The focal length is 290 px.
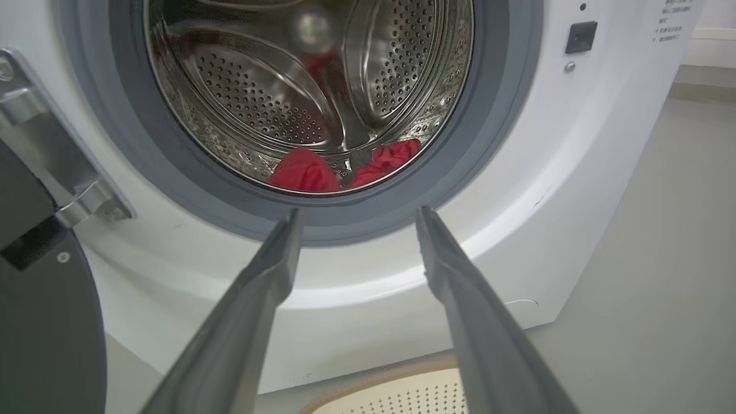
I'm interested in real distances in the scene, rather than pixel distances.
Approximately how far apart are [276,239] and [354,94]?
567mm

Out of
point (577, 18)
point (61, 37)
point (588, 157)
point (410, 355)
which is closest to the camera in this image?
point (61, 37)

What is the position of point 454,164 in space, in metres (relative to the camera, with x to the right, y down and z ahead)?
(0.085, -0.042, 0.285)

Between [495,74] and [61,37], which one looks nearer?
[61,37]

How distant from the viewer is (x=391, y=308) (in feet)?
1.233

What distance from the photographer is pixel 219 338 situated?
65 mm

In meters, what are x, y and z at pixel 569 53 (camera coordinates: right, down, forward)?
(0.167, -0.127, 0.230)

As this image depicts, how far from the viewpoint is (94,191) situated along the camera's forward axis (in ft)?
0.733

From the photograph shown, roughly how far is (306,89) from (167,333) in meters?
0.471

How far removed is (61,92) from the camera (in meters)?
0.187

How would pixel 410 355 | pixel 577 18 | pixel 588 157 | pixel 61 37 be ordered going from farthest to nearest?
pixel 410 355 > pixel 588 157 > pixel 577 18 > pixel 61 37

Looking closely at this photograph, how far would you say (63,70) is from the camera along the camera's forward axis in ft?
0.589

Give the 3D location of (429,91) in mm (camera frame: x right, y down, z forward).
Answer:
(127, -240, 591)

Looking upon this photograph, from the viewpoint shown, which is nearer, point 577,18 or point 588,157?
point 577,18

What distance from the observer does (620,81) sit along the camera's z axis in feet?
0.767

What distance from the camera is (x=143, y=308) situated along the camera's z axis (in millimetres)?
300

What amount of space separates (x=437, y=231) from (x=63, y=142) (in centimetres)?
28.0

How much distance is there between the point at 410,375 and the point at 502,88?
0.340 m

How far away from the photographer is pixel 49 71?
0.178 metres

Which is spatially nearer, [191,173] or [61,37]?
[61,37]

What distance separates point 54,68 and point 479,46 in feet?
1.082

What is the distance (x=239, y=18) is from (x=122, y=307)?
466mm

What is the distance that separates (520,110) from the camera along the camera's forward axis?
0.260 m
